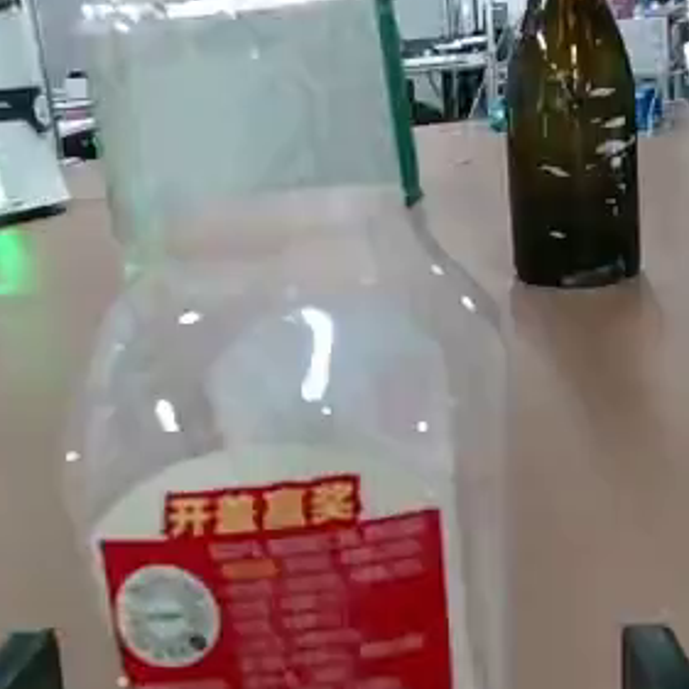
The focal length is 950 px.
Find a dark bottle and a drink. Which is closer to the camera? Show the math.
Dark bottle: at (572, 79), depth: about 59.3 cm
Drink: at (288, 479), depth: about 10.7 cm
Comparison: 10.7 < 59.3
Closer to the camera: drink
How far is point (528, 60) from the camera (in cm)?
60.6
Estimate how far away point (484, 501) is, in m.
0.35
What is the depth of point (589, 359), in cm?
48.8
